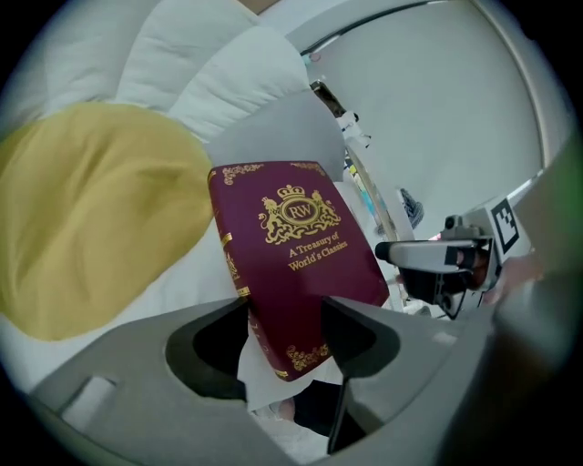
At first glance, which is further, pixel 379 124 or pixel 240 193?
pixel 379 124

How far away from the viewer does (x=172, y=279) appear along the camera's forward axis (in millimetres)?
115

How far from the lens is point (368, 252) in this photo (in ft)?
0.46

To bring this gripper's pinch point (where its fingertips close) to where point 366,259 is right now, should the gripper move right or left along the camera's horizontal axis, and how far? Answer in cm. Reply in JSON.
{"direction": "right", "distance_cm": 7.6}

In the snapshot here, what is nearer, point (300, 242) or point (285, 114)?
point (300, 242)

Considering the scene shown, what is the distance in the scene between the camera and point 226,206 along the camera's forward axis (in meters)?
0.12

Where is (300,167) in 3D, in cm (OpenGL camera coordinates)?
(1.2, 7.7, -15.6)

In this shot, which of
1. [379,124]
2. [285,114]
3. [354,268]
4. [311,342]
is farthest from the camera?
[379,124]

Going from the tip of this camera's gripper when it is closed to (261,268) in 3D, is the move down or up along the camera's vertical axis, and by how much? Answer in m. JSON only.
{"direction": "up", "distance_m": 0.023}

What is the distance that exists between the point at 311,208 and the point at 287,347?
129mm

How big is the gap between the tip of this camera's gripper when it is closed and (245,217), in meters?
0.08

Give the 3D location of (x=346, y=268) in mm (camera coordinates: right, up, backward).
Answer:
(56, -38, -128)

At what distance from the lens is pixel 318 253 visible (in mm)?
125

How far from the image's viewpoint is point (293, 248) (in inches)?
4.72

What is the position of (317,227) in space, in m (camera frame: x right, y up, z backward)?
(0.027, 0.004, -0.134)

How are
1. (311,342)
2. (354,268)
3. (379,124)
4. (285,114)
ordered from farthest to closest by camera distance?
(379,124), (285,114), (354,268), (311,342)

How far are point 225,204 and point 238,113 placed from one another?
0.27 m

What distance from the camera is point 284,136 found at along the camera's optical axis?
266 mm

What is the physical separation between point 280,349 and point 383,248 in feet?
0.47

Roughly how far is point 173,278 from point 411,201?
3.833ft

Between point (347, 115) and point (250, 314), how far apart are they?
2.958 ft

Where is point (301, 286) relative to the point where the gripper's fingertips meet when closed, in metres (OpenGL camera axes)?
(0.002, 0.007, -0.001)

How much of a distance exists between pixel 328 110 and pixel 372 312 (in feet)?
1.48

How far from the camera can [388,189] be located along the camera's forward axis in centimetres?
21.5

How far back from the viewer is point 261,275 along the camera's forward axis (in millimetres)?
107

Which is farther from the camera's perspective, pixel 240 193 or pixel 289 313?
pixel 240 193

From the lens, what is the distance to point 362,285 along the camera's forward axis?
0.13 metres
